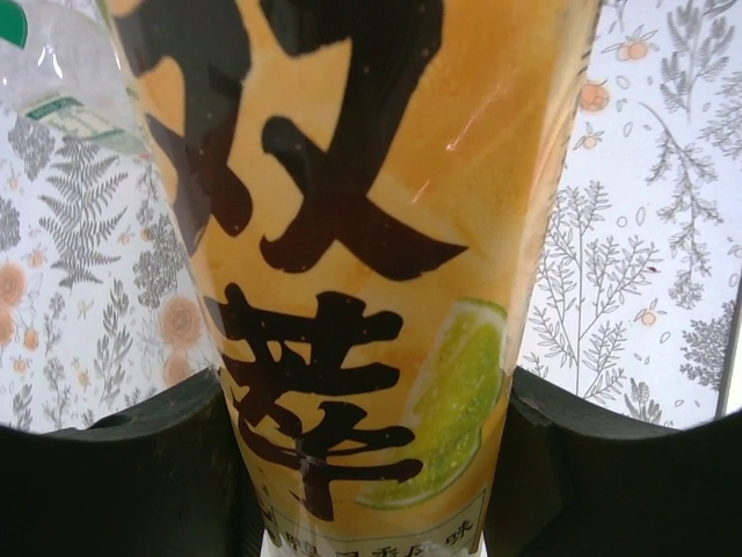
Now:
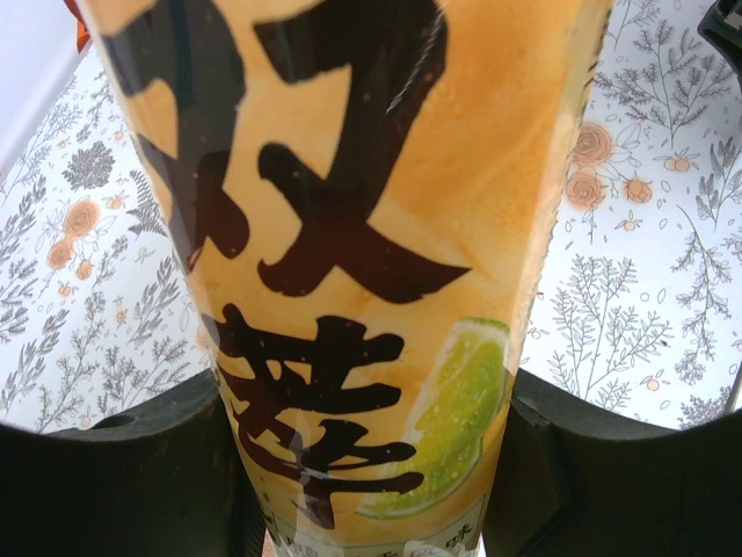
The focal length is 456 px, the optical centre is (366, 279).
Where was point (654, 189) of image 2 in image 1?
[610, 90]
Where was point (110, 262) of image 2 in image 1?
[54, 325]
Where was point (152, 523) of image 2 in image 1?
on the gripper
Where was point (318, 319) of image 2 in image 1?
moved
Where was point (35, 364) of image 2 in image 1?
hidden
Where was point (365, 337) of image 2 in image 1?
moved
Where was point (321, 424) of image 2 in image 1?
moved
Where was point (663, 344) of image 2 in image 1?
[652, 270]
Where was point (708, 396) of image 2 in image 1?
[711, 316]
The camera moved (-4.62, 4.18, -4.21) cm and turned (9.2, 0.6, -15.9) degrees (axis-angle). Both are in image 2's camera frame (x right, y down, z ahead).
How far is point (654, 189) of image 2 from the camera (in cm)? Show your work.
In image 1: (610, 90)
Lens distortion: small
With the camera's turn undone = (610, 90) rotated by (-9.2, -0.6, 15.9) degrees = (625, 240)
Parallax in y = 240 − 189 = 51 px
Pixels from centre = 240 − 279 = -39 px
Depth = (focal length × move down − pixels from centre × move ahead) ÷ parallax = (456 × 4.18 − (-39) × (-4.21)) ÷ 51 = (1906.08 − 164.19) ÷ 51 = 1741.89 ÷ 51 = 34.2 cm
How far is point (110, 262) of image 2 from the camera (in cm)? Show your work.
In image 1: (54, 325)
Lens distortion: small
With the camera's turn undone = (54, 325) rotated by (-9.2, -0.6, 15.9) degrees = (32, 309)
Parallax in x = 32 − 110 = -78 px
Pixels from centre = 32 − 366 = -334 px
Depth = (focal length × move right − pixels from centre × move ahead) ÷ parallax = (456 × (-4.62) − (-334) × (-4.21)) ÷ (-78) = (-2106.72 − 1406.14) ÷ (-78) = -3512.86 ÷ (-78) = 45.0 cm
